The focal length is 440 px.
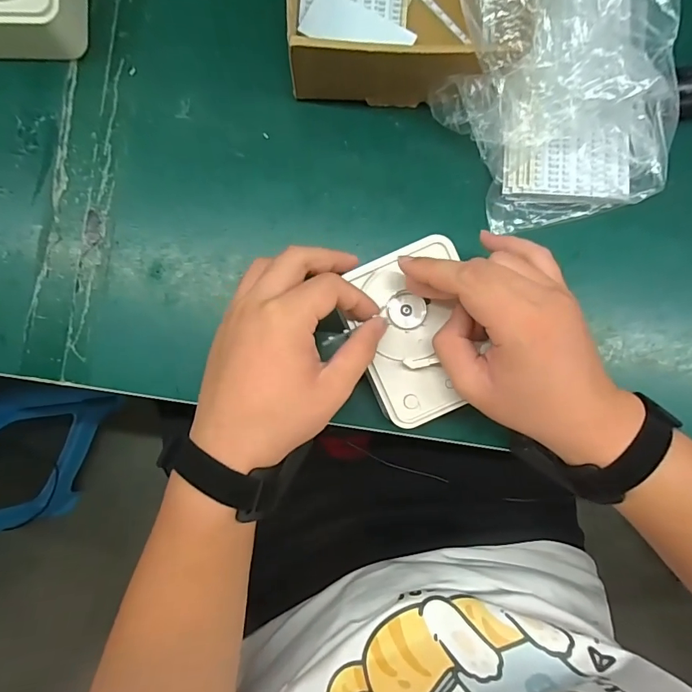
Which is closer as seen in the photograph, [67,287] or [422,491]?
[67,287]

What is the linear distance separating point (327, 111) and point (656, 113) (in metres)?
0.255

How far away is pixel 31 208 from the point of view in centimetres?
36.4

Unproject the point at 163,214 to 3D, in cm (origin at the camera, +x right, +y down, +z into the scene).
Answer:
(-15.3, -10.8, 37.0)

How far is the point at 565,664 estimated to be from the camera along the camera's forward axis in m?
0.298

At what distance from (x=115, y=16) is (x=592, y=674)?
23.97 inches

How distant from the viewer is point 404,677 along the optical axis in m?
0.311

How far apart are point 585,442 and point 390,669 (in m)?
0.214

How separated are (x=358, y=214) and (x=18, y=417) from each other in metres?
0.747

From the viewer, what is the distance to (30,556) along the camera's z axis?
1.226 m

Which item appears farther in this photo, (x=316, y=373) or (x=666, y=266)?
(x=666, y=266)

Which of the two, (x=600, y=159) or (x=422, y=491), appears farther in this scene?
(x=422, y=491)

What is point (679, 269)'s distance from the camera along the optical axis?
15.47 inches

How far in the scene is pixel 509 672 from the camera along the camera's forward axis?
0.990ft

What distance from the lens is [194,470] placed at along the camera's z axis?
257mm

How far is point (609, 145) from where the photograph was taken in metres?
0.374

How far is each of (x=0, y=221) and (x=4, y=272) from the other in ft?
0.137

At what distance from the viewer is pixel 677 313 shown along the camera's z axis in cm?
38.8

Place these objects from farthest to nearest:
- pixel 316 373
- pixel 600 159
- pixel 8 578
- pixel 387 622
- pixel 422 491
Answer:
1. pixel 8 578
2. pixel 422 491
3. pixel 600 159
4. pixel 387 622
5. pixel 316 373

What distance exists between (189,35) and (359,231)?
0.214m

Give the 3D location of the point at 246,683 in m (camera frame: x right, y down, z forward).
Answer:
(-0.090, 0.305, 0.388)

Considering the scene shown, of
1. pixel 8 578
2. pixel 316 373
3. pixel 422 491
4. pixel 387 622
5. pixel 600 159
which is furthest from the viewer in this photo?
pixel 8 578

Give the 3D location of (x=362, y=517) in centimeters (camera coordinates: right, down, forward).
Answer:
(1.7, 18.4, 46.8)
